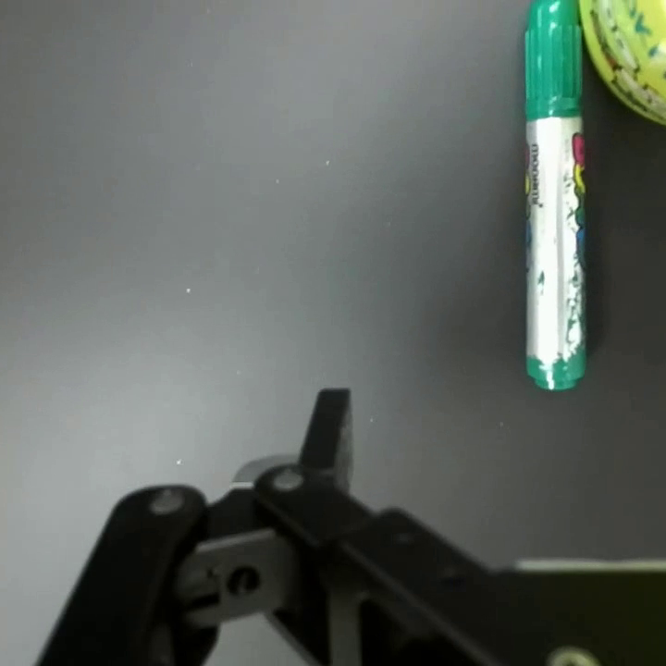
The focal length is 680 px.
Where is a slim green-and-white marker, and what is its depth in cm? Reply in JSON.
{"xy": [555, 246], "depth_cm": 20.9}
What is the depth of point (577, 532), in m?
0.267
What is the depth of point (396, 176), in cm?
22.6
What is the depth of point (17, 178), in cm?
23.8
